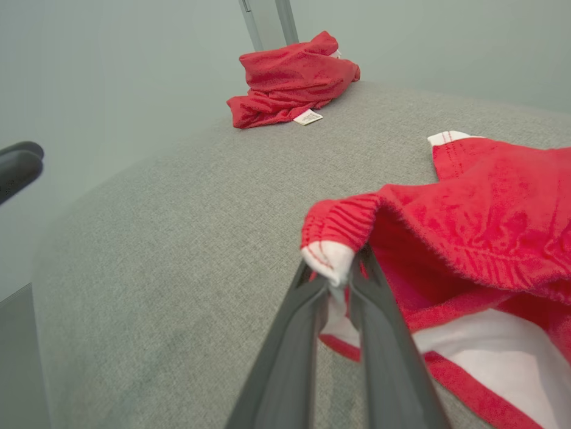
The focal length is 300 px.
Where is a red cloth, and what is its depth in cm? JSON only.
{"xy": [299, 78], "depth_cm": 35.9}
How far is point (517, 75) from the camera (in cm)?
54.5
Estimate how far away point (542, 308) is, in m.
0.131
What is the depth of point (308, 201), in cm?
24.9
